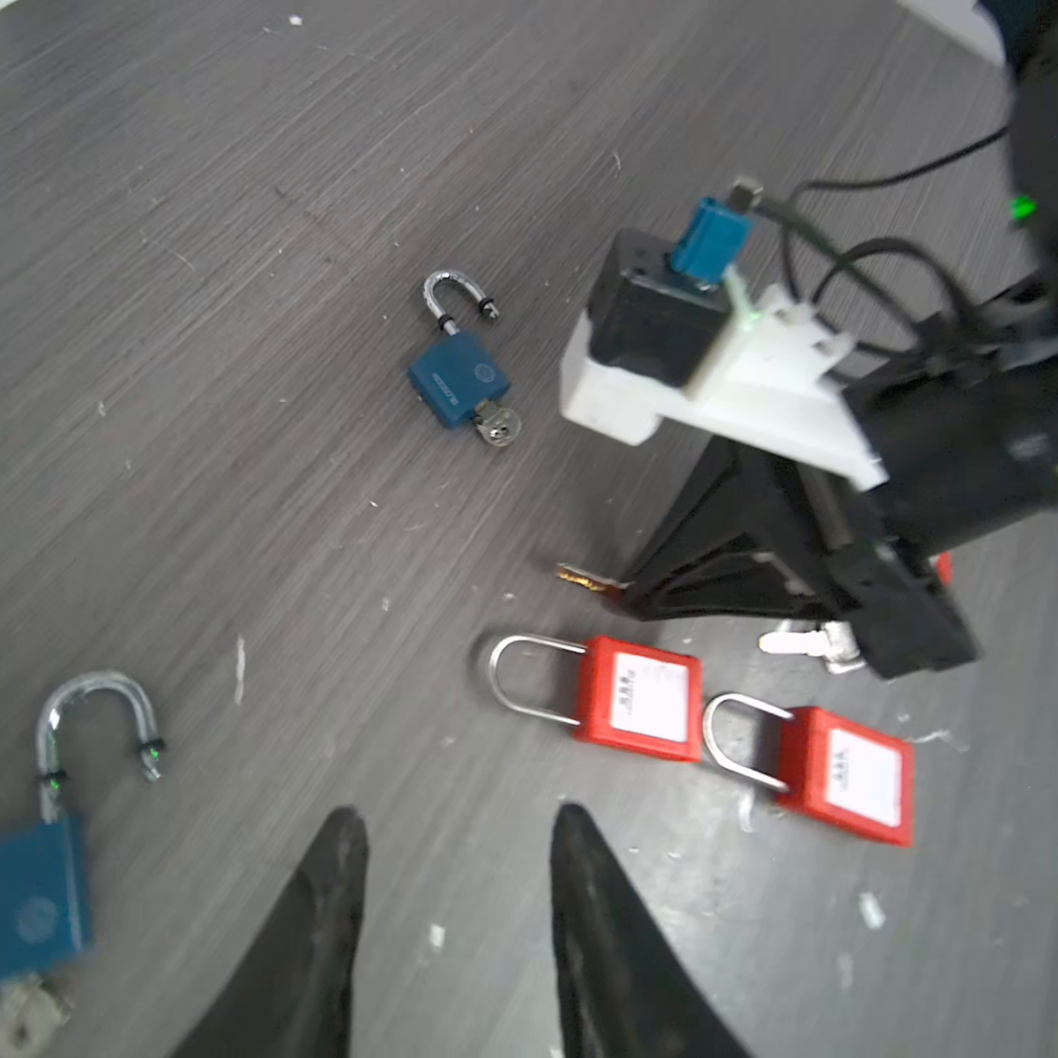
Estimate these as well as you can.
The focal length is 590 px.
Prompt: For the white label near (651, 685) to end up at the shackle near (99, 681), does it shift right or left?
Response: left

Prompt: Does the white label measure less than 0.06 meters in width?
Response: yes

